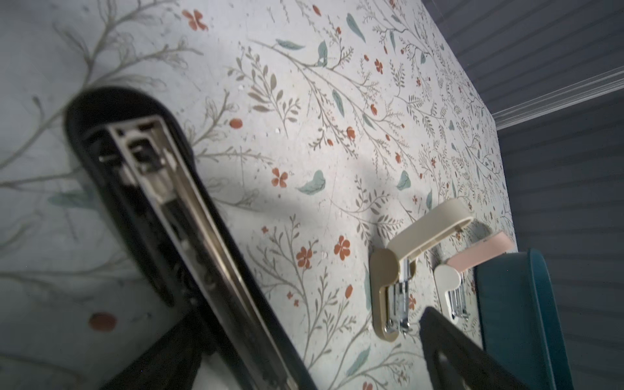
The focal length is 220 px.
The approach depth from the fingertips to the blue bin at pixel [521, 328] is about 0.110m.
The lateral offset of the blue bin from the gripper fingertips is 0.262m to the right.
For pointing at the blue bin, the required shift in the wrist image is down.
